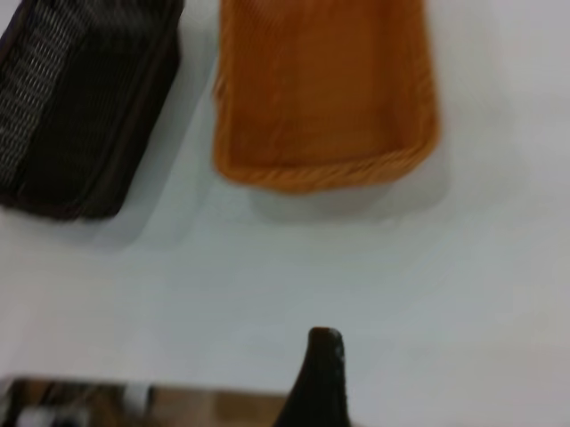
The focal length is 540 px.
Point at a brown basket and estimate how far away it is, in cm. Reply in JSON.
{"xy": [324, 99], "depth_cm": 56.1}
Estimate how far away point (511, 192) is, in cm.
47.6
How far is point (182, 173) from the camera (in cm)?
58.4
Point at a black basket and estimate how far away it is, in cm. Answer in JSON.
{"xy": [85, 107], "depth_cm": 64.9}
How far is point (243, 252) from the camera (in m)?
0.53
